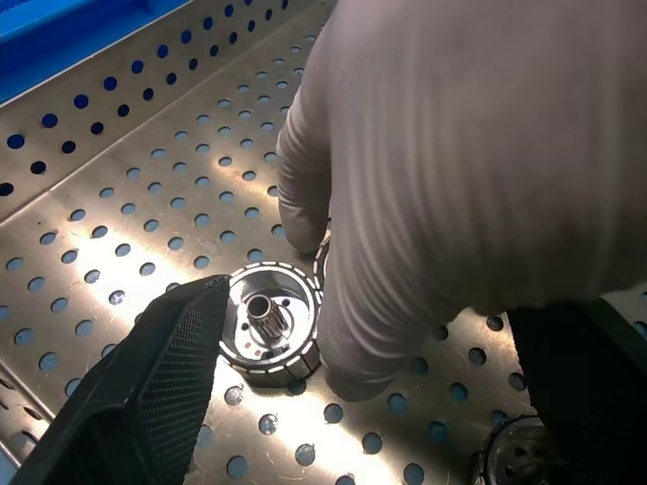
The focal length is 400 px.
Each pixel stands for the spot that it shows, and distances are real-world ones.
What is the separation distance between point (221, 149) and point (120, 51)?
2.40 inches

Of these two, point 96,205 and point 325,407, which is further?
point 96,205

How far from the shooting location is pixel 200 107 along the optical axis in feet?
0.71

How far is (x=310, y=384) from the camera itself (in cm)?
14.2

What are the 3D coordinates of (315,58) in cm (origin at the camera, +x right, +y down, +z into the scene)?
(0.0, -3.6, 7.8)

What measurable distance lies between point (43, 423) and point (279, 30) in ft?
0.79

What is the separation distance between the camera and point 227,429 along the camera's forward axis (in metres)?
0.13

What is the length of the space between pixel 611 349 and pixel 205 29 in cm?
22.3

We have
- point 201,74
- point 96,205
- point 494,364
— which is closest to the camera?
point 494,364

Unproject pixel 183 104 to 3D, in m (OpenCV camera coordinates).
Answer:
(-0.072, -0.075, 0.218)

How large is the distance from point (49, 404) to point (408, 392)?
12.5 cm

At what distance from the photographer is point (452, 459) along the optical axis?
0.13 metres

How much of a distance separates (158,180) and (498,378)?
0.553 ft

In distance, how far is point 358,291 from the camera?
6.5 cm

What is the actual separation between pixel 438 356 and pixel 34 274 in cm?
16.4

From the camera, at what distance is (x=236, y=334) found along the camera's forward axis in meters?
0.13

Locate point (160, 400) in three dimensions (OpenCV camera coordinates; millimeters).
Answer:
(-25, 25, 63)

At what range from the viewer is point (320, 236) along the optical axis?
0.522 feet

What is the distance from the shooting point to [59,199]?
184 millimetres

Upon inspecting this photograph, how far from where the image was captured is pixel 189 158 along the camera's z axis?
0.650 feet

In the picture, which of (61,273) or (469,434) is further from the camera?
(61,273)

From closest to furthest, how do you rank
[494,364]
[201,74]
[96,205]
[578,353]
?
[578,353] → [494,364] → [96,205] → [201,74]
